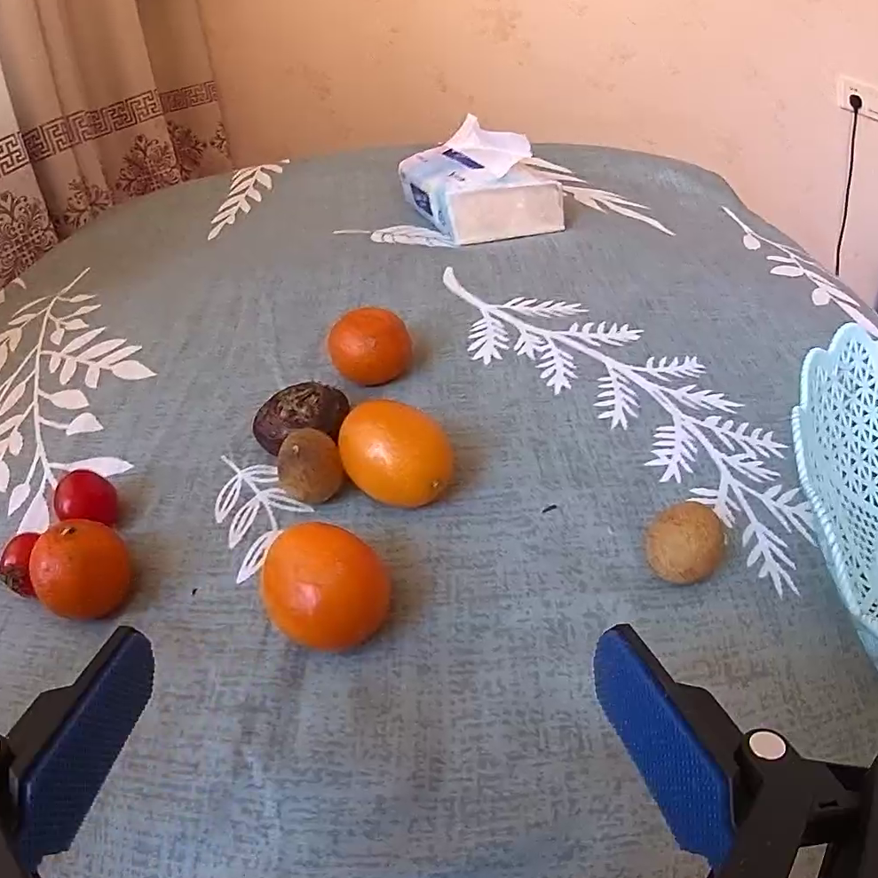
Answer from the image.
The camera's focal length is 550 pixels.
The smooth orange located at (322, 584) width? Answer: 3.9 centimeters
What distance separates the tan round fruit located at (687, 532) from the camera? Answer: 14.8 centimeters
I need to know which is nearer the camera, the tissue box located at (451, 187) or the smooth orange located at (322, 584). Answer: the smooth orange
